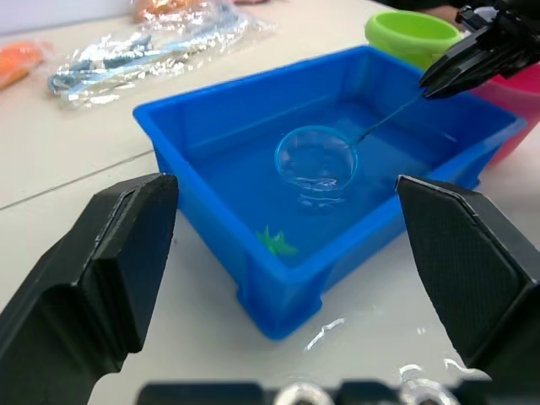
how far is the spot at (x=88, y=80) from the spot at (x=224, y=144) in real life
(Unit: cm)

Looks like 22.1 cm.

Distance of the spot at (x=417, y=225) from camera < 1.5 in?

no

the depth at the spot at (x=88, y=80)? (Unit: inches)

The camera is 15.8 in from the spot at (x=88, y=80).

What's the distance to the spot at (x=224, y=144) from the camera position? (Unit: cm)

That's 31.3 cm.

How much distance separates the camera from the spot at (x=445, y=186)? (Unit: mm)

Roughly 79 mm from the viewpoint.

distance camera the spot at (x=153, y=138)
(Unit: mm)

Its depth is about 229 mm.

